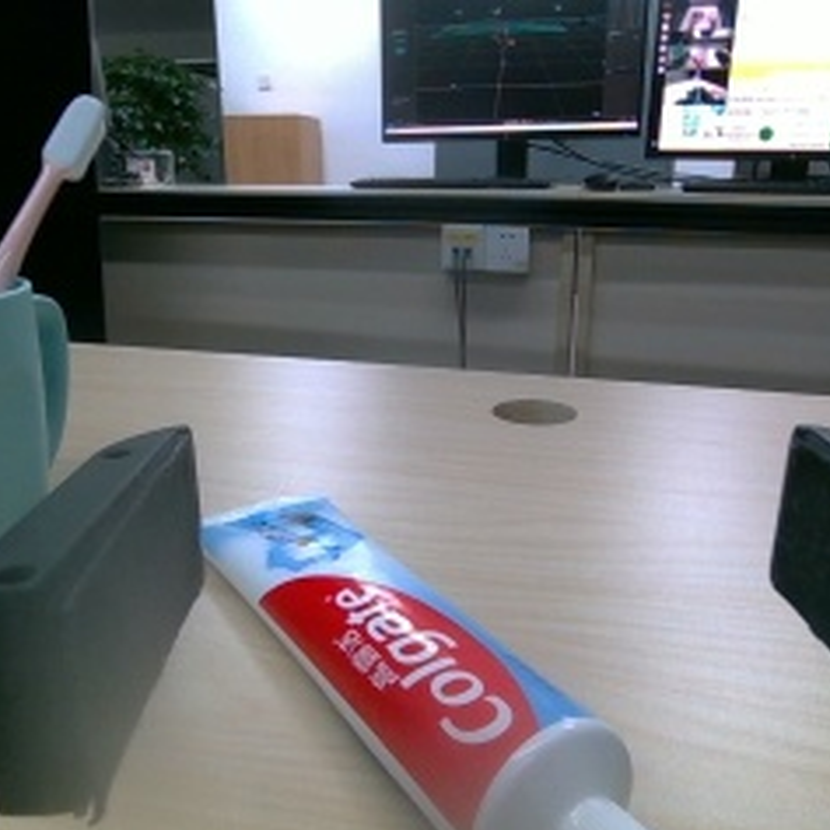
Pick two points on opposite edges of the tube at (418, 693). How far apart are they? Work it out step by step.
Actual size: about 3.6 cm
Opposite edges: (372, 751), (476, 623)
Apparent size = sqrt((476 - 372)^2 + (751 - 623)^2) = 165 px
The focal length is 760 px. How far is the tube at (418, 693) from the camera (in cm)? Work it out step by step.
Depth = focal length * actual size / apparent size = 760 * 3.6 / 165 = 16.6 cm
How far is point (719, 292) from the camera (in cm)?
135.0
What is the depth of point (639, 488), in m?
0.337
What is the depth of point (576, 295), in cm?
141.3
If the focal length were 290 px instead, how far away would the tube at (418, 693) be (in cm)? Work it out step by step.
Depth = focal length * actual size / apparent size = 290 * 3.6 / 165 = 6.3 cm
